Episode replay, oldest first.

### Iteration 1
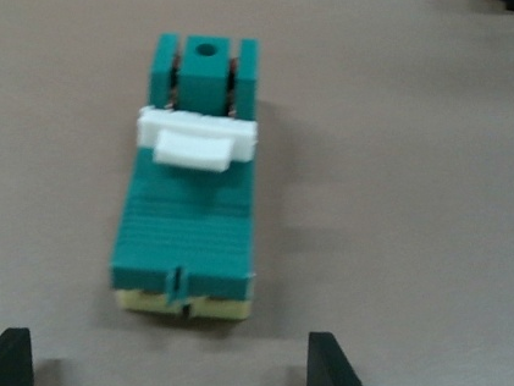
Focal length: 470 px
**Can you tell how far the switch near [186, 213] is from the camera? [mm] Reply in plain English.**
Its depth is about 154 mm.


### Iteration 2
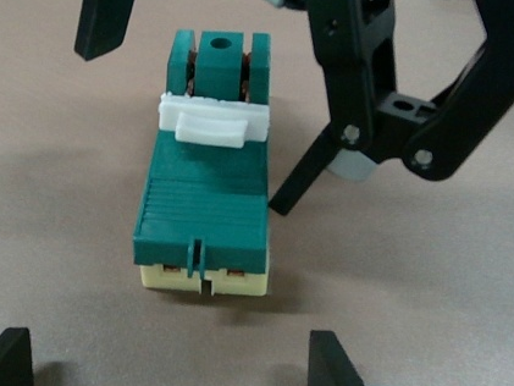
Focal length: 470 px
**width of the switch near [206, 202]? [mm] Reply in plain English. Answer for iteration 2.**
Close to 42 mm.

